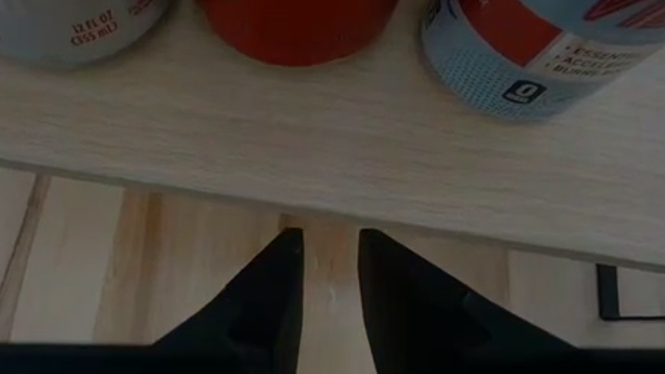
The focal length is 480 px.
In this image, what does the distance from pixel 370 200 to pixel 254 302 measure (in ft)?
0.250

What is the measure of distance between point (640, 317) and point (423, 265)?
279 millimetres

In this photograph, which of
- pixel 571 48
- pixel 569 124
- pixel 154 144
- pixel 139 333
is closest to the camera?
pixel 571 48

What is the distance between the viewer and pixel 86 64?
139 millimetres

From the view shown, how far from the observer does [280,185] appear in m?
0.139

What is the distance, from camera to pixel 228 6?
0.119 meters

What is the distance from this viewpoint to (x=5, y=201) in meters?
0.259

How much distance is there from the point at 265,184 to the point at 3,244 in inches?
8.01

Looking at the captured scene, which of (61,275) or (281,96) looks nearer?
(281,96)

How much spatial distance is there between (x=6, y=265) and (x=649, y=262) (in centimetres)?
29.3

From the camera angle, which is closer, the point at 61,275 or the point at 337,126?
the point at 337,126

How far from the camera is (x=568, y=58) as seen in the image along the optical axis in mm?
115

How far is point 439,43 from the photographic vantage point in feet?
0.464

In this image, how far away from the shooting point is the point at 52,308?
0.816ft

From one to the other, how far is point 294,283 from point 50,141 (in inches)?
3.80

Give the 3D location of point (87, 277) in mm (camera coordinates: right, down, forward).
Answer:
(-136, 50, 256)

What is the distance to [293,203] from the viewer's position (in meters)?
0.139

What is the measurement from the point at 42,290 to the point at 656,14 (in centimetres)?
28.5

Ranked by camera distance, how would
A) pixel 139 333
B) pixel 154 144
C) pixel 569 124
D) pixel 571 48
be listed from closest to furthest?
pixel 571 48 < pixel 154 144 < pixel 569 124 < pixel 139 333

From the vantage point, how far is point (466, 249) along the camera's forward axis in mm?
294

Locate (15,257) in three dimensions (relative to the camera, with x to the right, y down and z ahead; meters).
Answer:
(-0.177, 0.040, 0.253)

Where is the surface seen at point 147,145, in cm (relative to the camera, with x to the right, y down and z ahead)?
(-5.4, -1.2, 13.6)

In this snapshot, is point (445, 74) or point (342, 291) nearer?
point (445, 74)
